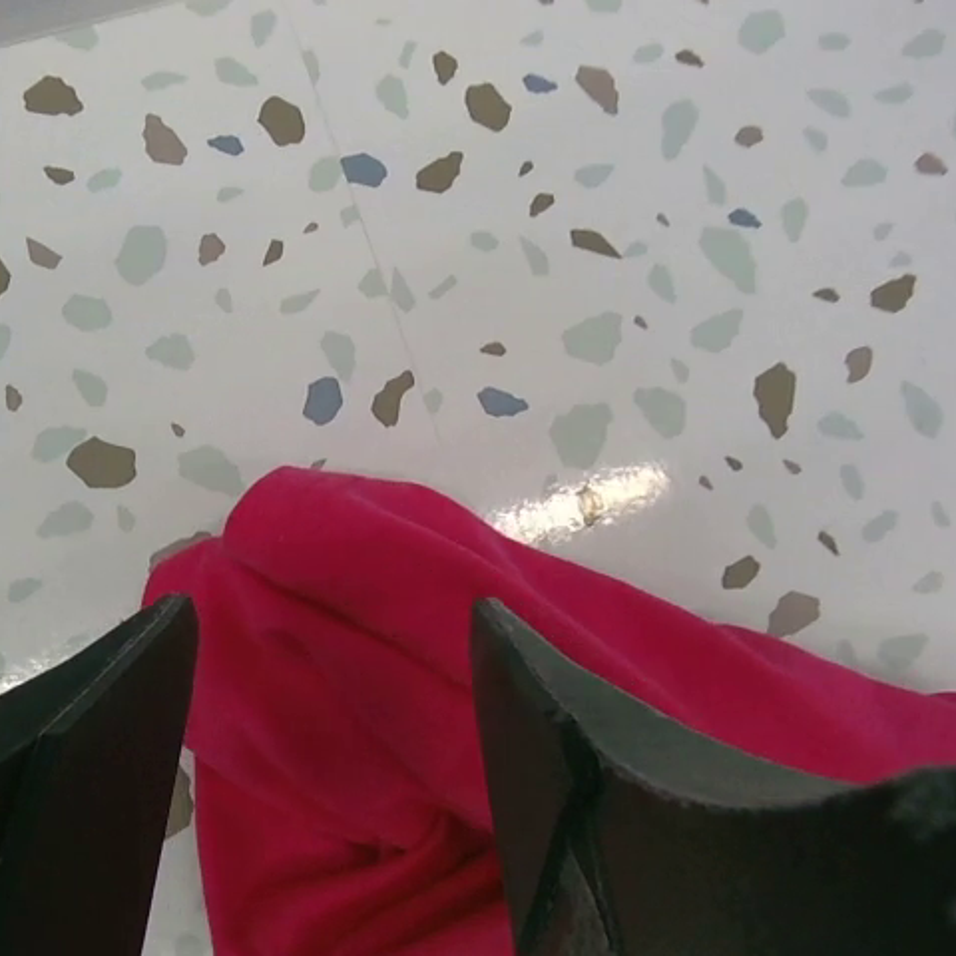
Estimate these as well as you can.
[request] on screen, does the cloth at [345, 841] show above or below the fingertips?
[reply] below
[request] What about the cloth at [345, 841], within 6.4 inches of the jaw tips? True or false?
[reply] true
